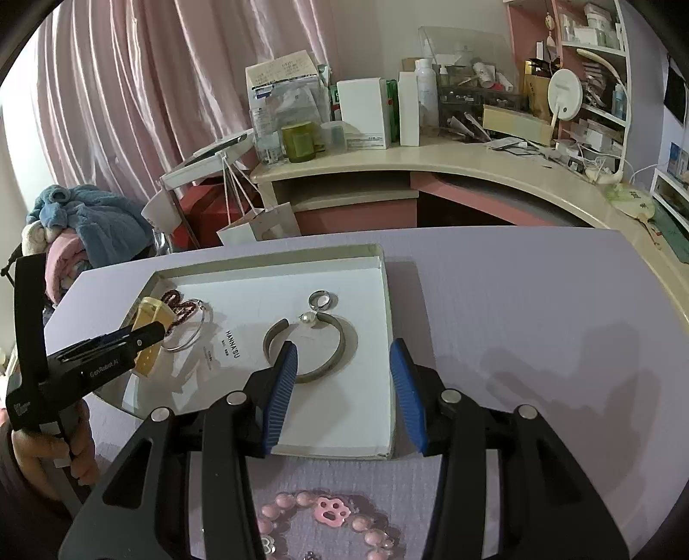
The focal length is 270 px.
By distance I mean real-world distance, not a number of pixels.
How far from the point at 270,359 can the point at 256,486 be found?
4.13 inches

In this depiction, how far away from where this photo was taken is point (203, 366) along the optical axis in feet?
0.692

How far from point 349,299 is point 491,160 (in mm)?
517

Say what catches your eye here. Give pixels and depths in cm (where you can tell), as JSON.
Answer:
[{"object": "grey cuff", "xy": [331, 344], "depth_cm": 21.2}, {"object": "pink bead bracelet", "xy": [327, 512]}]

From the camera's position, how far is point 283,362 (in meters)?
0.103

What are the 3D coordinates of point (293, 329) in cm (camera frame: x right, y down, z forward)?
(-4.4, 4.3, 22.8)

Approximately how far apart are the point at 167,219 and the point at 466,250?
0.680 metres

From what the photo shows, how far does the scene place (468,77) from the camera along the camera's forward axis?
1.933 ft

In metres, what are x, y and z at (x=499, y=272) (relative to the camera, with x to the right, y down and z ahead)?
(0.158, -0.008, 0.238)

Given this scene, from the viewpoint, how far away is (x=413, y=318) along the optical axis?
0.219m

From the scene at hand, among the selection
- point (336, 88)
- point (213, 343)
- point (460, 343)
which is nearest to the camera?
point (460, 343)

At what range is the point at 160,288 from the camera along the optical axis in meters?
0.296

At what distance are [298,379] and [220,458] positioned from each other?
0.454ft

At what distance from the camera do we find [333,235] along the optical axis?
0.322 metres

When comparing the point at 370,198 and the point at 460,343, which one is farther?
the point at 370,198

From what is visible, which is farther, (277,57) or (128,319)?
(277,57)

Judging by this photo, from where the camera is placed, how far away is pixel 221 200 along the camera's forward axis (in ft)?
2.212

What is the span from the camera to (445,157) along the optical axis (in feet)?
1.751
